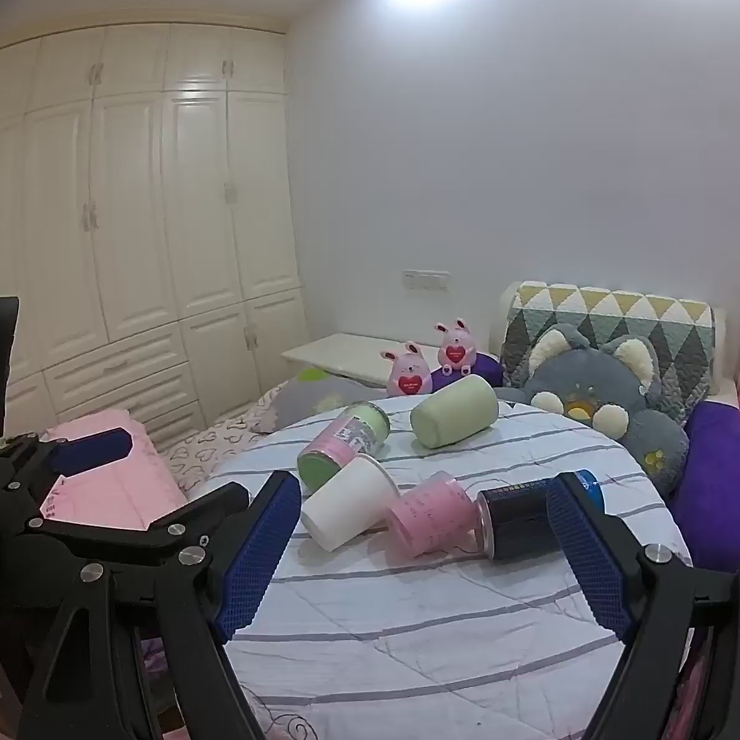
object width the pink cup located at (434, 511): 73 mm
dist the white paper cup located at (354, 500) to the pink cup located at (434, 511): 77 mm
camera range to the white paper cup located at (354, 500): 340 mm
